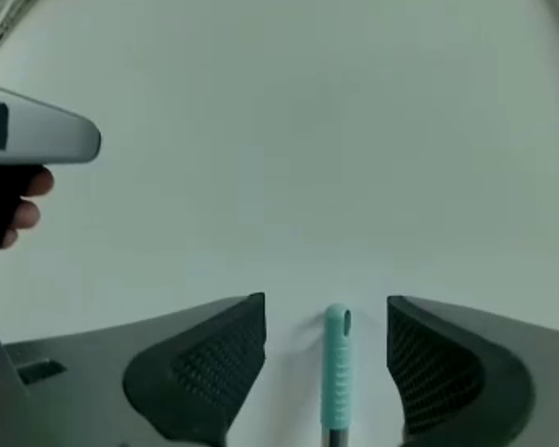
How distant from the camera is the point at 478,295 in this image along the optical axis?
0.16 metres

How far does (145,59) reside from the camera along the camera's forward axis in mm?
295

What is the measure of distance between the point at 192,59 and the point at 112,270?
279 millimetres

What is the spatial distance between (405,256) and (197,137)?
23.3cm

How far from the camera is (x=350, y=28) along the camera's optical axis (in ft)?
0.65

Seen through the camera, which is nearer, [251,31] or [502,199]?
[502,199]

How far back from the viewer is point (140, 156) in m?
0.28

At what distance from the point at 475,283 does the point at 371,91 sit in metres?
0.19

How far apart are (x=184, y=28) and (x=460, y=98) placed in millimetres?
364

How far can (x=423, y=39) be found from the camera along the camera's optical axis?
0.564ft

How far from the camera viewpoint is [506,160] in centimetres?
15.1

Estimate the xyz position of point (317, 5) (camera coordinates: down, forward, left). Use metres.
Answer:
(-0.248, 0.210, -0.036)

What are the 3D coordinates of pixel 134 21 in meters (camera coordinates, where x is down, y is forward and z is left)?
(-0.340, 0.323, 0.280)

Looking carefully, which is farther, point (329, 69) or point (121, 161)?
point (121, 161)

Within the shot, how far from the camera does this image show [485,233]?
159 mm

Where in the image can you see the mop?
(333,425)

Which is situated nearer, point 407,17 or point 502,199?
point 502,199

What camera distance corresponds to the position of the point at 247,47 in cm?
23.5

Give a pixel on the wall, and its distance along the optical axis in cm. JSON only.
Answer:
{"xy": [283, 82], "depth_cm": 21.9}
